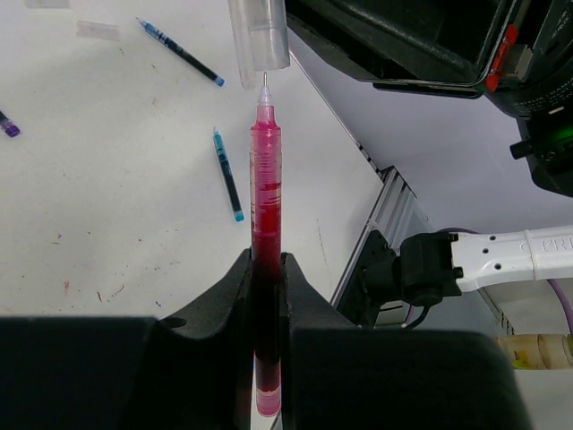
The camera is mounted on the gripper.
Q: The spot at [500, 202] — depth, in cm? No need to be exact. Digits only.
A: 67
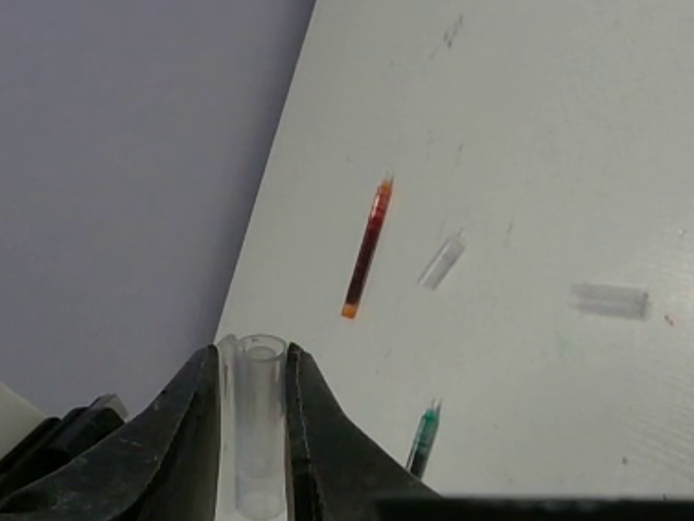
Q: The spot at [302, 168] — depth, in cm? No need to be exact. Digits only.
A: 73
